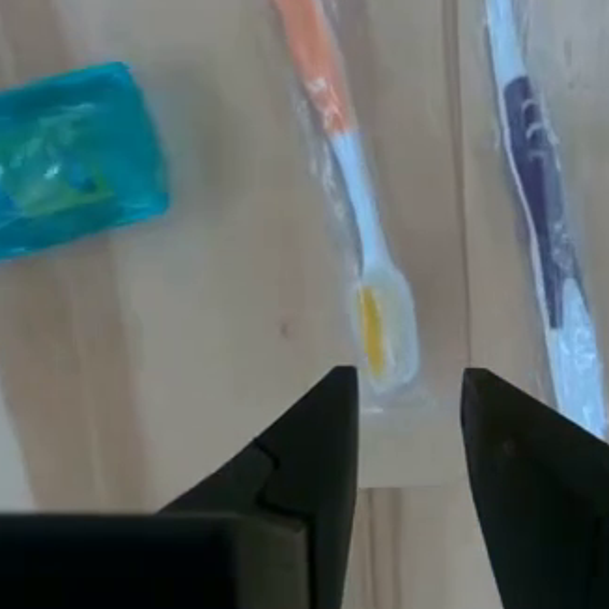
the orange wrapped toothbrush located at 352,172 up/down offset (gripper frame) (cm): 2.9 up
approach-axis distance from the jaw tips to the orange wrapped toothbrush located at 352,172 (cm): 5.8
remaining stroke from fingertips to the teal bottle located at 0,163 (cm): 4.4
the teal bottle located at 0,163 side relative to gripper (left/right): left
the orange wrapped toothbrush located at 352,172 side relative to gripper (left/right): left
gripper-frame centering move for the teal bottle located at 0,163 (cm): 9.2 left, 3.4 up
